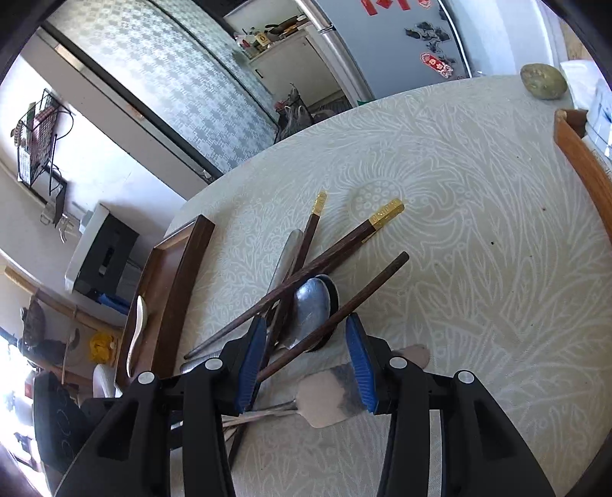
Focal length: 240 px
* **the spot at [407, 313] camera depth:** 0.124 metres
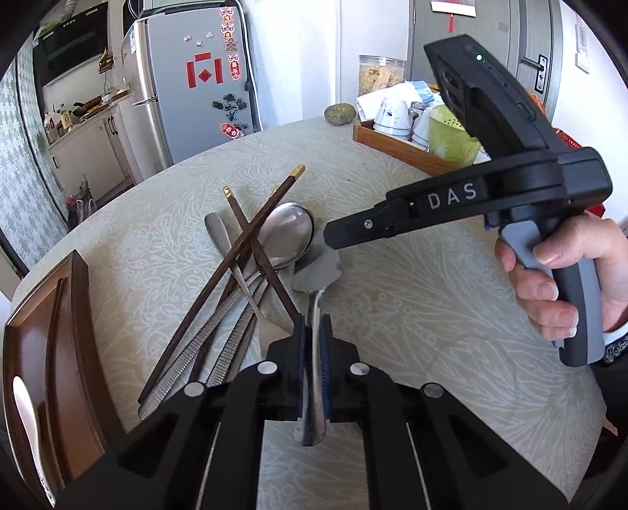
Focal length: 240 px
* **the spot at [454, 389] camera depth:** 0.113 metres
